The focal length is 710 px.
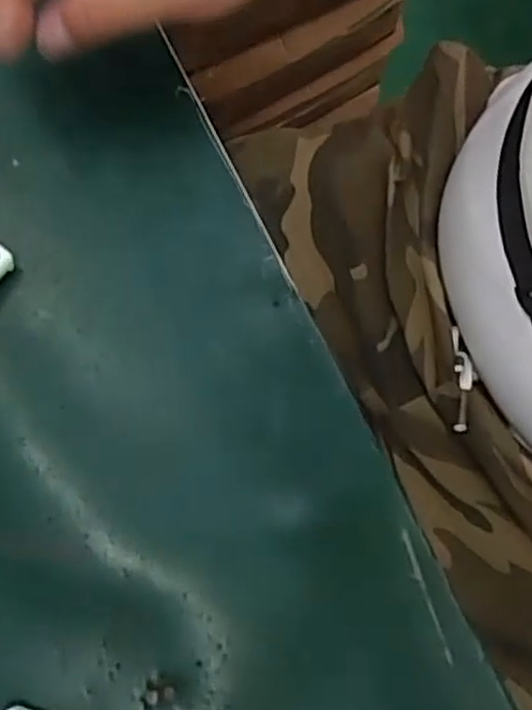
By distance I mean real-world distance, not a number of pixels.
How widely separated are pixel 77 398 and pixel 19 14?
0.540 feet

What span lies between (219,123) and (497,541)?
570 mm

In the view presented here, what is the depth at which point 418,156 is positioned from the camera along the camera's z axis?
45.9 centimetres

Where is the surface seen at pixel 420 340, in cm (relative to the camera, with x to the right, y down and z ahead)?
(9.2, -1.2, 43.9)

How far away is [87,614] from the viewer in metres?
0.298

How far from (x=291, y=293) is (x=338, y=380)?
4.5cm

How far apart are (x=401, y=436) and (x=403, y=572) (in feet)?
0.557

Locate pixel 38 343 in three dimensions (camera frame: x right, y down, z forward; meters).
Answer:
(-0.103, -0.007, 0.316)

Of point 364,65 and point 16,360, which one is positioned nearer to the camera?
point 16,360

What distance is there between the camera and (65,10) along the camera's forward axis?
0.883ft

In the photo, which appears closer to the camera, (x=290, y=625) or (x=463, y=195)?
(x=290, y=625)

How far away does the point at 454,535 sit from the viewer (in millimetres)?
466

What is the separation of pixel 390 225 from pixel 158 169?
176 mm

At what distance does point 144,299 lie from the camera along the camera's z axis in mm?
326

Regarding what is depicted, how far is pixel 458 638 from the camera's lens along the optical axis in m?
0.311

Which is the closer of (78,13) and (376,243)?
(78,13)

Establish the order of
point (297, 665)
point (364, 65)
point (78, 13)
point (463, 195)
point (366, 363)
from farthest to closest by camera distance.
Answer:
point (364, 65) > point (366, 363) > point (463, 195) > point (297, 665) > point (78, 13)

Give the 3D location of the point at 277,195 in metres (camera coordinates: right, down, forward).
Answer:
(0.007, -0.108, 0.461)

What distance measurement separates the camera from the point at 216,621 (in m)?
0.302

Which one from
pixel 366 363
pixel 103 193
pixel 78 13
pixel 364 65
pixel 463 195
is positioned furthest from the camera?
pixel 364 65

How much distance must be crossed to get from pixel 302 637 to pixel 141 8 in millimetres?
259

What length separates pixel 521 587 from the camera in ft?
1.494

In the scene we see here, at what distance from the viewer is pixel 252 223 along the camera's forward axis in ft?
1.108
